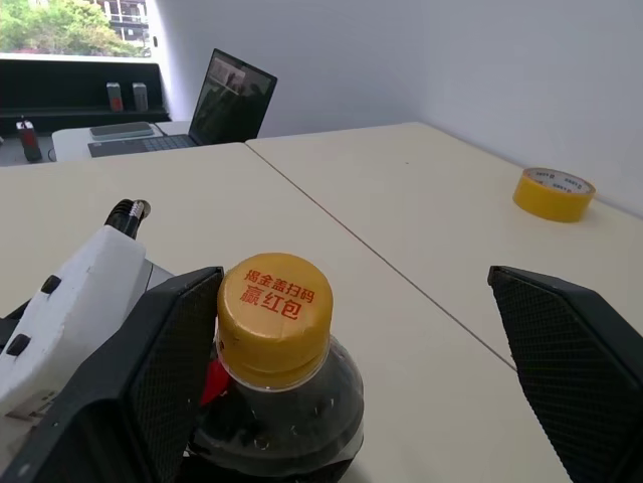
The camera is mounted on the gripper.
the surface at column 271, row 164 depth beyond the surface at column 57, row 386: 44 cm
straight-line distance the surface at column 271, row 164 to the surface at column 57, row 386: 46 cm
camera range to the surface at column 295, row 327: 9 cm
